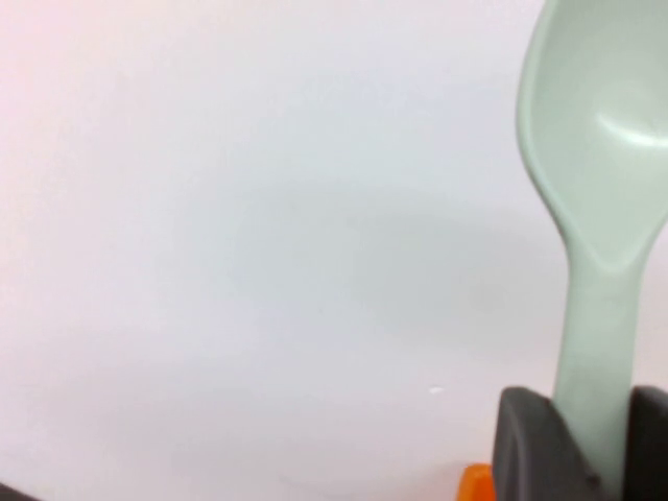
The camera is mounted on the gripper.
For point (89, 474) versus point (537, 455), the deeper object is point (89, 474).
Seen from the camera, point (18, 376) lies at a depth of 407 mm.
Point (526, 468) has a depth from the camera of 88 mm.
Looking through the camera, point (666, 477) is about 103 mm away.
